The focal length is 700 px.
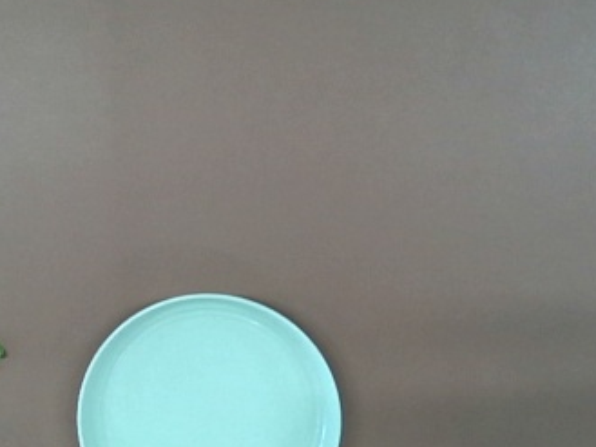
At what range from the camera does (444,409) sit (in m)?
0.553

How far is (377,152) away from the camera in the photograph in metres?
0.536

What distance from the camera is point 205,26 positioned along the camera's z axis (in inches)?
20.46

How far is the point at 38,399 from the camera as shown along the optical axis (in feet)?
1.725

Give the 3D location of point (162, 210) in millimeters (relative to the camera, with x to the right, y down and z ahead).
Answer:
(-103, -9, 525)

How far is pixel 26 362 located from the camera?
20.60 inches

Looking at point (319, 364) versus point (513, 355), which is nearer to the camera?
point (319, 364)

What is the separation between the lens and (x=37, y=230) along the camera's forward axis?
51.8 cm

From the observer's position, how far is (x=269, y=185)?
531 mm

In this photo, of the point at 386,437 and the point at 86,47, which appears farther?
the point at 386,437

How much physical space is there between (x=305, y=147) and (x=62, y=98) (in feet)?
0.607

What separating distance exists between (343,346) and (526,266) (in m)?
0.149

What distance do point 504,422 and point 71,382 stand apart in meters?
0.339

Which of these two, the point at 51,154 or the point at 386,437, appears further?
the point at 386,437

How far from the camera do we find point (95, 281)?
0.524m

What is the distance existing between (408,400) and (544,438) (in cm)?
11.0

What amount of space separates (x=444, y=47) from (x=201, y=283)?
248mm

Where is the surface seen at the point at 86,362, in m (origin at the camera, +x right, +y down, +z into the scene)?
(-0.166, 0.109, 0.527)

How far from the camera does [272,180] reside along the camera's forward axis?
20.90 inches

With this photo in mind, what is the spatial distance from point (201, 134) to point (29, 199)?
140 mm

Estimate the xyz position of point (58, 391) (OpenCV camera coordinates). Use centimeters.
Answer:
(-18.8, 13.3, 52.7)
